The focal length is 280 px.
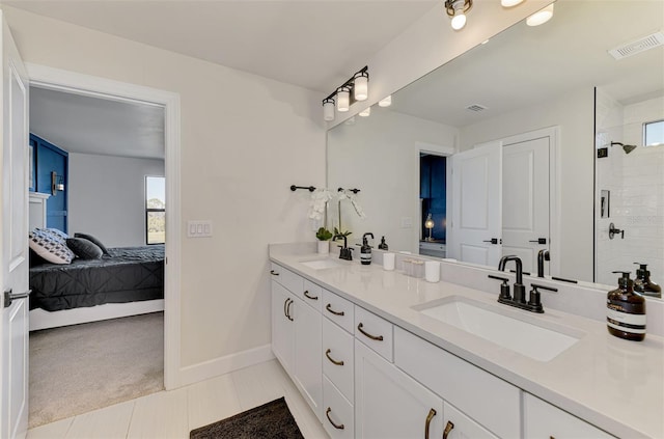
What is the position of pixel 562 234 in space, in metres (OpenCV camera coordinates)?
(0.94, 0.06, 1.15)

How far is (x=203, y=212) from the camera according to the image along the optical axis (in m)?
2.15

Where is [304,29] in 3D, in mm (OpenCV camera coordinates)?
(-173, -1195, 1775)

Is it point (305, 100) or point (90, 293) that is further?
point (90, 293)

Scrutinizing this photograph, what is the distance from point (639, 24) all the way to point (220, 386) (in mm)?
2870

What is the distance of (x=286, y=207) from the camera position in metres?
2.50

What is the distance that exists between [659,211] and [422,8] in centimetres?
147

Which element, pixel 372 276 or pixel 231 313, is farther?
pixel 231 313

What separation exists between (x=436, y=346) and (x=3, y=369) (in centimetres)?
176

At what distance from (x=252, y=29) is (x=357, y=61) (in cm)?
78

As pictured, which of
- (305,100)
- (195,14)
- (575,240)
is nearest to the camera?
(575,240)

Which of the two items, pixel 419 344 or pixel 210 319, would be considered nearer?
pixel 419 344

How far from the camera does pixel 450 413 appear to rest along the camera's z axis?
827 mm

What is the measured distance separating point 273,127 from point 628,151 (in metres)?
2.17

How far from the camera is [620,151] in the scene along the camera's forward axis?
3.23 ft

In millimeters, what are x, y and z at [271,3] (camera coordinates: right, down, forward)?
(-338, -1202, 1570)

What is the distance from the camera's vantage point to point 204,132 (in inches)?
84.7

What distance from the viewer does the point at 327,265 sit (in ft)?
7.40

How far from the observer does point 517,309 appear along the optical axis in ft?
3.56

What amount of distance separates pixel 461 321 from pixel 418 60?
1492mm

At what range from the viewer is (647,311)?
0.88m

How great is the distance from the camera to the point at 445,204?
1.72 m

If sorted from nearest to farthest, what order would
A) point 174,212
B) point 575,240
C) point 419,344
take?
1. point 419,344
2. point 575,240
3. point 174,212
